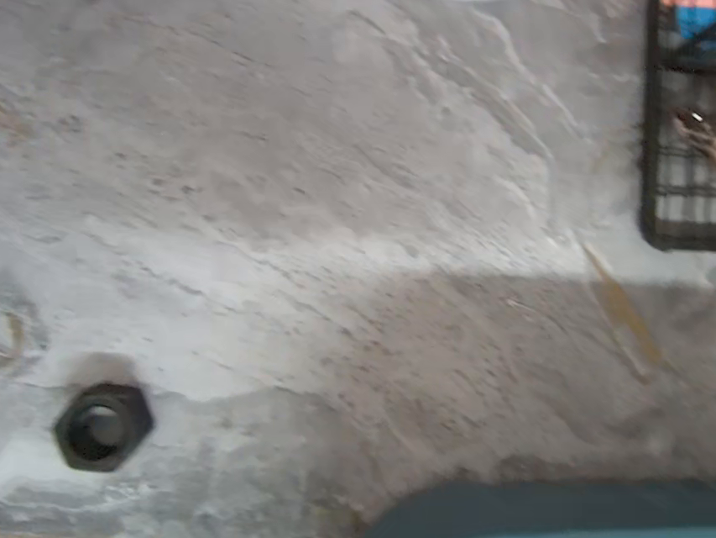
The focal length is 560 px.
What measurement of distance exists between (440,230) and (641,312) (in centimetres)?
7.6

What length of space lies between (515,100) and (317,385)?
0.353 feet

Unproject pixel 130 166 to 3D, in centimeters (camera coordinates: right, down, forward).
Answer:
(-6.3, -2.8, 18.5)

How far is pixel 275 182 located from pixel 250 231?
1.6 centimetres

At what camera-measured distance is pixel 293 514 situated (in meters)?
0.188

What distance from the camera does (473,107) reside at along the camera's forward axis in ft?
0.594

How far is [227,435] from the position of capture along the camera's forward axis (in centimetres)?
18.8

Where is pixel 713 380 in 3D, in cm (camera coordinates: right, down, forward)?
(12.7, 3.8, 18.1)

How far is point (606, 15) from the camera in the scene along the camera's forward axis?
178 mm

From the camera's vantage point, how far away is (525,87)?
180 millimetres

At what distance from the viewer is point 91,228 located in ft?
0.611

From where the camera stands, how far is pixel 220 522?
0.620 ft

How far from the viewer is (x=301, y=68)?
0.599ft

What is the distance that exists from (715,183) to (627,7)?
0.215 feet

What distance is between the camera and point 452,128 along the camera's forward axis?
18.1cm

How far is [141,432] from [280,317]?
0.157 feet

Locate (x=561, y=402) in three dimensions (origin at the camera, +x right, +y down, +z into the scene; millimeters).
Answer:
(70, 43, 184)

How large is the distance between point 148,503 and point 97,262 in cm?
6.8
